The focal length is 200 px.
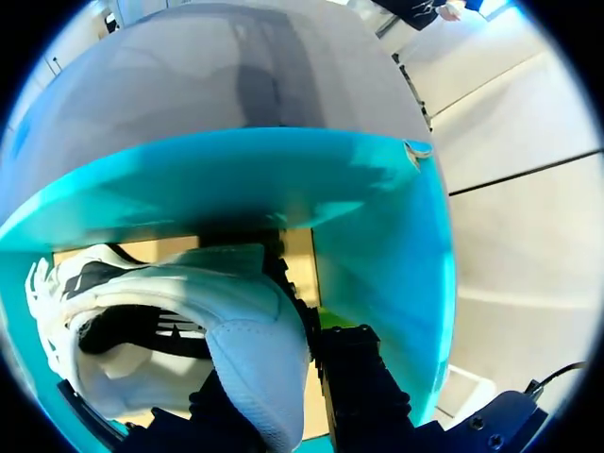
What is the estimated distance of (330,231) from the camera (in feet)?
0.461

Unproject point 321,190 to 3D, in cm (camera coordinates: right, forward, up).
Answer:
(0.8, 7.7, 1.6)

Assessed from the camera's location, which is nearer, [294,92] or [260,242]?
[260,242]

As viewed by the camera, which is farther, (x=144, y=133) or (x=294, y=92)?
(x=294, y=92)

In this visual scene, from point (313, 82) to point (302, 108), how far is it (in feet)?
0.181

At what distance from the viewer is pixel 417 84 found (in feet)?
3.902

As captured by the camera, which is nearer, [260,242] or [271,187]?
[271,187]

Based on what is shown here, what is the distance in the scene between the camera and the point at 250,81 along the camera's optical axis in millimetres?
190

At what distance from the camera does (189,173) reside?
0.153 ft

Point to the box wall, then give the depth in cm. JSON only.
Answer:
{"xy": [377, 245], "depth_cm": 8.5}

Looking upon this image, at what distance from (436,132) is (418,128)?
4.386 ft

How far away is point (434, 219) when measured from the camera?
0.053 m

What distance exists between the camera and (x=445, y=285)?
0.050 metres

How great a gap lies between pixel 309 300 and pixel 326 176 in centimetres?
13.9

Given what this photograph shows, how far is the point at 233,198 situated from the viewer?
7.4 cm

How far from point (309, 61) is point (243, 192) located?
0.276 m

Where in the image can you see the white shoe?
[190,301]

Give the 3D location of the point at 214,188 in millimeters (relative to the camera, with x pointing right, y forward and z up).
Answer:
(-29, 61, 14)

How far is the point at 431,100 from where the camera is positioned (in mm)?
1112
